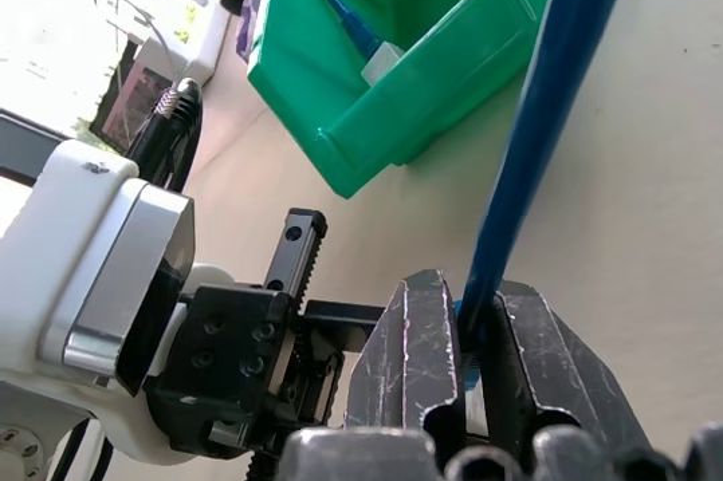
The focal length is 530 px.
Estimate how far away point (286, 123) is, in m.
0.228
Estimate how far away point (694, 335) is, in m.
0.126
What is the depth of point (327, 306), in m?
0.170
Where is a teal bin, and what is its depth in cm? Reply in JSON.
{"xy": [463, 18], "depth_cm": 18.6}
